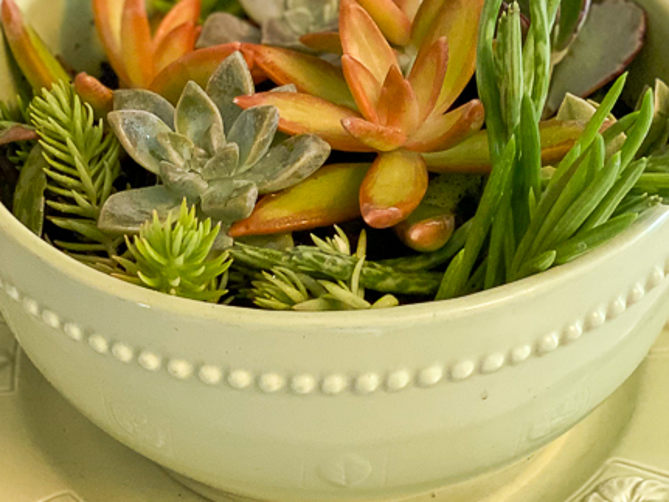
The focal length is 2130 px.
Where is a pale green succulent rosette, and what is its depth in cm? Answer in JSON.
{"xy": [204, 153], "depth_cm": 46.8}
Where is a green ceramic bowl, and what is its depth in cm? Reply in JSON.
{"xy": [326, 367], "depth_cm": 42.5}
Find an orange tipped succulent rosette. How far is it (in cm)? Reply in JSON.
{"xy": [376, 100], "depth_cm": 46.7}
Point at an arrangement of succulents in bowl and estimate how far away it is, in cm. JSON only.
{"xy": [329, 187], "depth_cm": 46.9}
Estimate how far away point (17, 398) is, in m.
0.51
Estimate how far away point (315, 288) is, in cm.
45.2
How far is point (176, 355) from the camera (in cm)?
43.0
